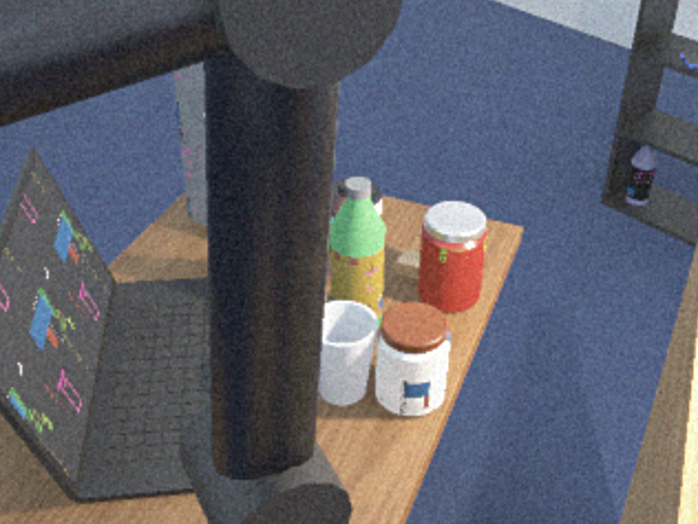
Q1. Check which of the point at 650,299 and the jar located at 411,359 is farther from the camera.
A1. The point at 650,299, I'd say.

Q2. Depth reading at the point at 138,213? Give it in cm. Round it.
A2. 250 cm from the camera.

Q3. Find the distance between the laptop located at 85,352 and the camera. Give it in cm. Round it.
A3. The camera is 104 cm from the laptop located at 85,352.

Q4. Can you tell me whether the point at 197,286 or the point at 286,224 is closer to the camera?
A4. The point at 286,224.

